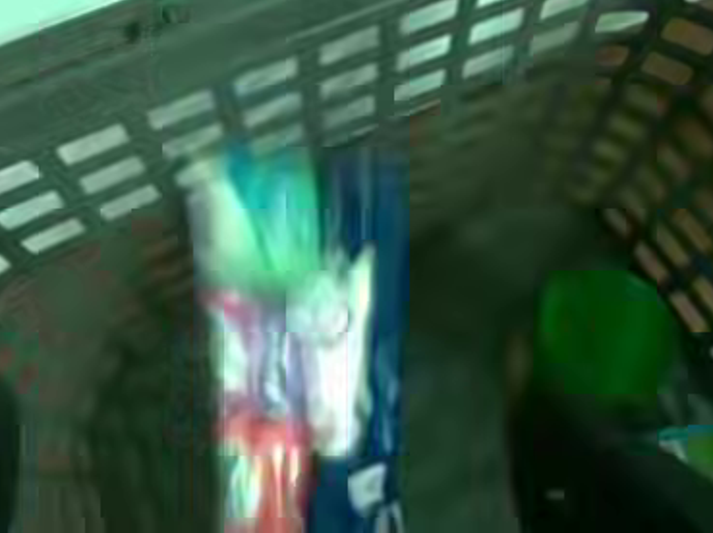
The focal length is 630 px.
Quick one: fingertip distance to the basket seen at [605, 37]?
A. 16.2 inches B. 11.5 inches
B.
